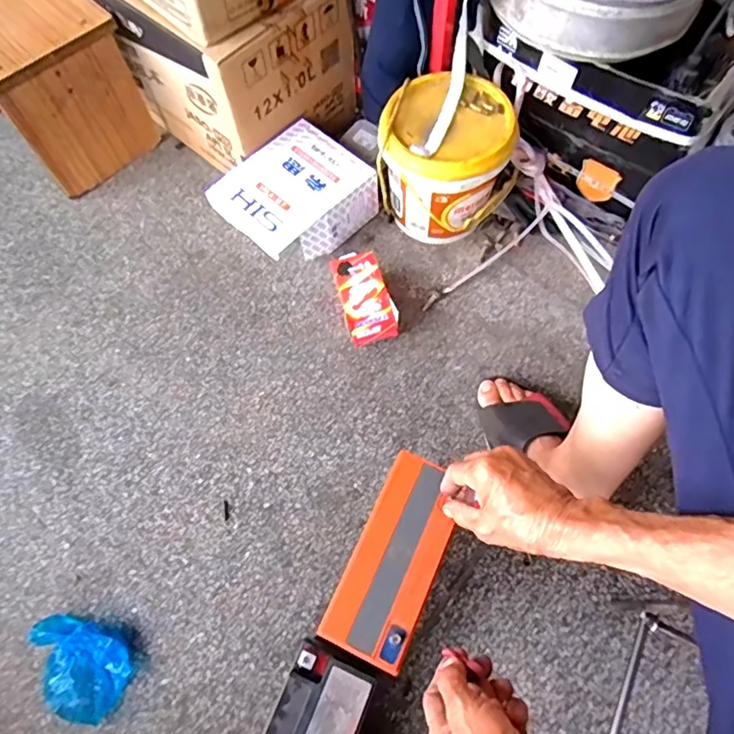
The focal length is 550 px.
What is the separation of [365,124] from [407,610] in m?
0.703

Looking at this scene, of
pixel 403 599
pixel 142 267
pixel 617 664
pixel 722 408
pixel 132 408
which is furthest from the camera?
pixel 142 267

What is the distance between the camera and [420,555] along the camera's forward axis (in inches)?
19.79

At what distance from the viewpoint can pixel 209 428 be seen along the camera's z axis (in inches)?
28.61

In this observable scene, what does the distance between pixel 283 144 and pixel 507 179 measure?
331 mm

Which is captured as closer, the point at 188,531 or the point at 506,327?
the point at 188,531

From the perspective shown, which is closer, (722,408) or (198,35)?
(722,408)

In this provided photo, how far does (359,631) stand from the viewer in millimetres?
476

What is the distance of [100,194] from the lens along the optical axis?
0.892 metres

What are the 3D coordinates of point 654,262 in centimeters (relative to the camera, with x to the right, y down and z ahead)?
(18.1, -6.6, 34.9)

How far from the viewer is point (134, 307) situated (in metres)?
0.802

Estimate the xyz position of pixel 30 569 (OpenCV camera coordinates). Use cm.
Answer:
(-40.1, 24.1, 65.9)

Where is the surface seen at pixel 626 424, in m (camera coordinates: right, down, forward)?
(0.213, 0.048, 0.455)

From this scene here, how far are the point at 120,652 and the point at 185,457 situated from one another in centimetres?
22.6

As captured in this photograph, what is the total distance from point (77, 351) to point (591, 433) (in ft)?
2.216

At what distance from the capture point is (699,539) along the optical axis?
34.6 centimetres

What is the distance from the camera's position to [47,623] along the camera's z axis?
609 millimetres

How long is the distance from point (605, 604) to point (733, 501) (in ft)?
1.038

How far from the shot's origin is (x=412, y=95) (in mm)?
731

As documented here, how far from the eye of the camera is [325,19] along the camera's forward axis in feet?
2.445

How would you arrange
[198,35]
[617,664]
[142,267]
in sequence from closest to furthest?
[617,664] → [198,35] → [142,267]

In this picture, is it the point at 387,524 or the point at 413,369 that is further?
the point at 413,369

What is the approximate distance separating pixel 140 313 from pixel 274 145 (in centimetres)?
31.2
